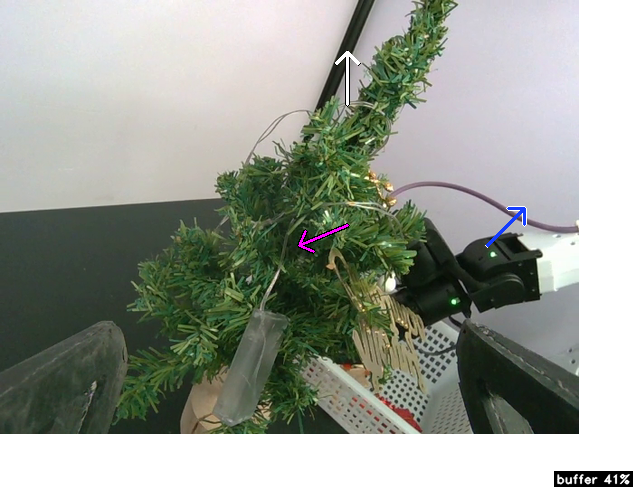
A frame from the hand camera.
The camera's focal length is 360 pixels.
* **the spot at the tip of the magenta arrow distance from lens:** 258 mm
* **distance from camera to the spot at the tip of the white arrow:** 945 mm
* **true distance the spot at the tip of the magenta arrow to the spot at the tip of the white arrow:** 844 mm
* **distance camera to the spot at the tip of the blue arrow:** 747 mm
